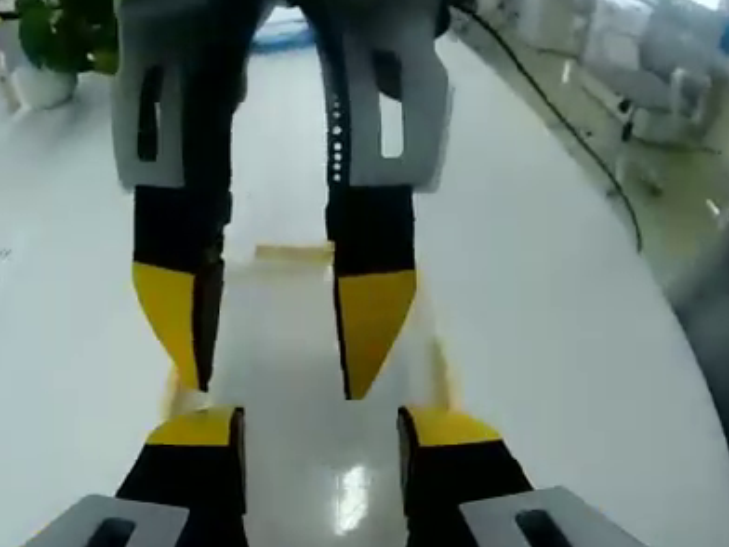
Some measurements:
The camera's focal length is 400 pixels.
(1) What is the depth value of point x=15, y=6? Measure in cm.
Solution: 27.0cm
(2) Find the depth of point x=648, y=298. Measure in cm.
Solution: 26.9cm
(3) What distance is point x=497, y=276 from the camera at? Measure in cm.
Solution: 28.4cm
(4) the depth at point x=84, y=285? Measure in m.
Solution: 0.256m
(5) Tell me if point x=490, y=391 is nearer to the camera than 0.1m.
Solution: no
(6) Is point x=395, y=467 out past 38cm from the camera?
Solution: no
